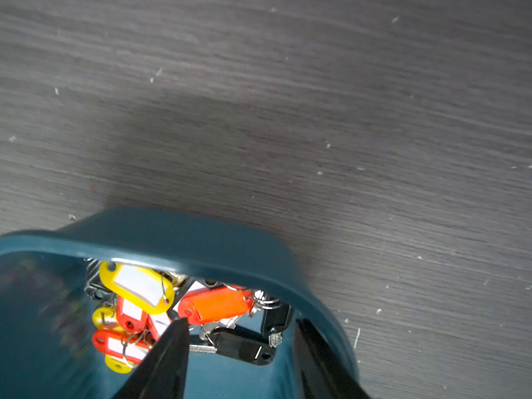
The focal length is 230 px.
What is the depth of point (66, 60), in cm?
12.0
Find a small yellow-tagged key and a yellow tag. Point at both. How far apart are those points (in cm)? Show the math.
Small yellow-tagged key: pixel (139, 285), depth ≈ 13.3 cm
Yellow tag: pixel (114, 363), depth ≈ 16.5 cm
Offset across the image ≈ 7.4 cm
Depth offset = 16.5 - 13.3 = 3.2 cm
Total distance = √(offset across the image² + depth offset²) = √(7.4² + 3.2²) = 8.1 cm
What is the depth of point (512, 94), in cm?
10.4
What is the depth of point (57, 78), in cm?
12.4
